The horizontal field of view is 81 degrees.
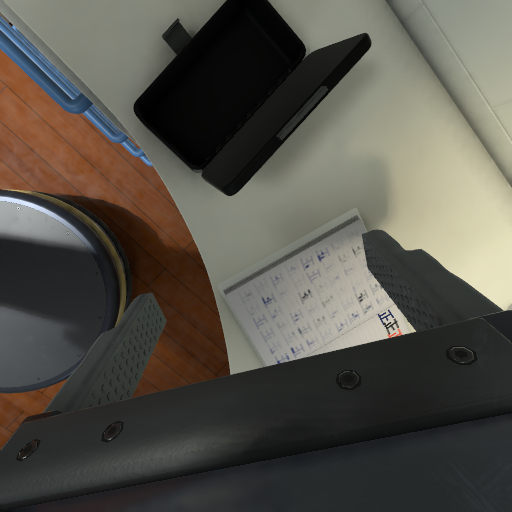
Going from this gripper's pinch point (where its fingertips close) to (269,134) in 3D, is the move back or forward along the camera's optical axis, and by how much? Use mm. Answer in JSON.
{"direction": "forward", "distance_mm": 100}

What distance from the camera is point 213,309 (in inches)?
46.17

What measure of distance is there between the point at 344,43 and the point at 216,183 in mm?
170

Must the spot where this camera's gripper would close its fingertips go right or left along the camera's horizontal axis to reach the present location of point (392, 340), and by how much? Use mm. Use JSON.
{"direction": "right", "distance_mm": 28}

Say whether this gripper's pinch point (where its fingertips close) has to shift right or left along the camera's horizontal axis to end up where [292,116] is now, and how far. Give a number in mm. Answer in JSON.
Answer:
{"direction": "right", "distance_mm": 29}

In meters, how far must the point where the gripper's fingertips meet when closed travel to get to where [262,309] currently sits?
0.252

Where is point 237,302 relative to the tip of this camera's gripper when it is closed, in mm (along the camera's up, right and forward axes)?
(-49, -25, 238)

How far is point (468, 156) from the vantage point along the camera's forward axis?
418mm

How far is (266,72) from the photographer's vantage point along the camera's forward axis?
355 millimetres

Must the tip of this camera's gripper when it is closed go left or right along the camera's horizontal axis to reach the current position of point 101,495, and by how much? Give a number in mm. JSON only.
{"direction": "left", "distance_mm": 28}

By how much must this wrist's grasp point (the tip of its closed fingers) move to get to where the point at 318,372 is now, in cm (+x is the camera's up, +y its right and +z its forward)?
(-1.1, 1.2, -9.5)

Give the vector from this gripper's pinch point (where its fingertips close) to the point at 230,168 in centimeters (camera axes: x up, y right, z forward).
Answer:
(9.2, -2.4, 11.4)

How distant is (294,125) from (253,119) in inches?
3.32

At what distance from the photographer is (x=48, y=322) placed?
840mm

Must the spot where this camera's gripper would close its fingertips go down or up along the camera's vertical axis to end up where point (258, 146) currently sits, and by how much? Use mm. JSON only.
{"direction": "up", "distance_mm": 107}

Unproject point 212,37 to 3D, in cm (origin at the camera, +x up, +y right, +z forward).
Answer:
(24.5, -4.9, 33.4)

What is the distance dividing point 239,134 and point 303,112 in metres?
0.091

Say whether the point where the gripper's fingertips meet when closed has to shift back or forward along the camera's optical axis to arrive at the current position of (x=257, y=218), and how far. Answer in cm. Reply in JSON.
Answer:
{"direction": "forward", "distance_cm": 23.1}

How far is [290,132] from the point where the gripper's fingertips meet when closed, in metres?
0.153

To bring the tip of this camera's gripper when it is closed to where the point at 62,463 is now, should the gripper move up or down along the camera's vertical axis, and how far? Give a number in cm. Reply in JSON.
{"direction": "down", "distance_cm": 2.9}
